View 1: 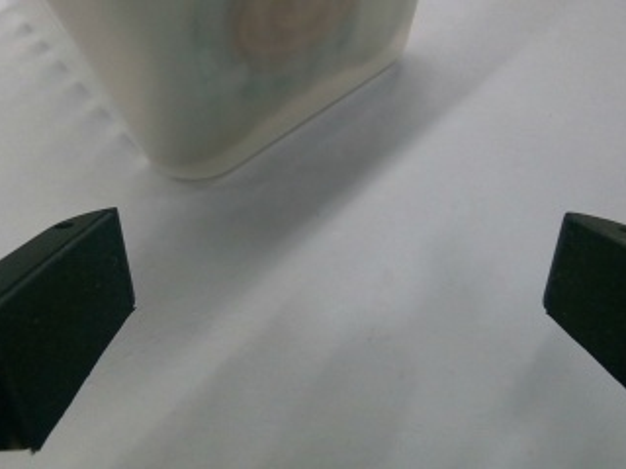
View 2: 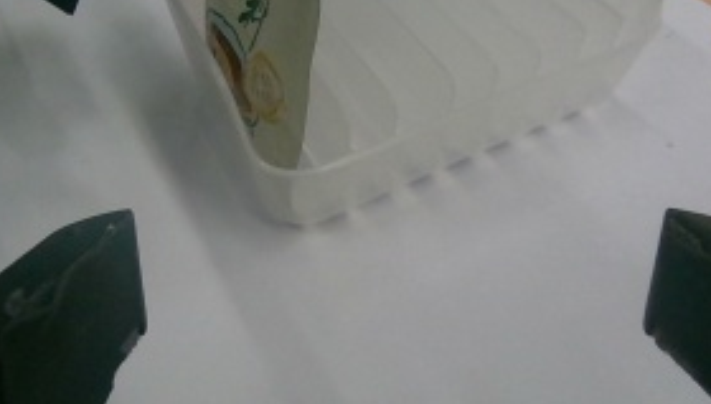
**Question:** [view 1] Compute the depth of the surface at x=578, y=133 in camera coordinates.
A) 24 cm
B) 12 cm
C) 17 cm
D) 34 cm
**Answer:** C

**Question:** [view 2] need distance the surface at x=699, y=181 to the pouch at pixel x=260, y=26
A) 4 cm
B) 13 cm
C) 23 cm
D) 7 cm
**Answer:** C

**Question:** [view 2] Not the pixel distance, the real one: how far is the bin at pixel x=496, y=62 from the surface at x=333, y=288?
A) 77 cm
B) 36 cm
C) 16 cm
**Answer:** C

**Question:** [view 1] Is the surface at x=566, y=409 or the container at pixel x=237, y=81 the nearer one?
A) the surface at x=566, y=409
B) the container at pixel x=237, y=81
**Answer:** A

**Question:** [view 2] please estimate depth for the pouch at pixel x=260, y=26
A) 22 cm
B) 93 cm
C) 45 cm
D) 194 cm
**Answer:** A

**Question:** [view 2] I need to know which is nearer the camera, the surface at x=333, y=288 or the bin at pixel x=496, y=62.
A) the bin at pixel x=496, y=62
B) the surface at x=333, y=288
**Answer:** B

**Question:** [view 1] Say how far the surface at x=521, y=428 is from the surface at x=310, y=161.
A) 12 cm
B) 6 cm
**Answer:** A

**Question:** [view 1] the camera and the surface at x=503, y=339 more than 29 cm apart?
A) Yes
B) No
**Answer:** B

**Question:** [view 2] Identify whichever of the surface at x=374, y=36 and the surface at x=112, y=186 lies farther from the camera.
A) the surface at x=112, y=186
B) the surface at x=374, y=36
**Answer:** B

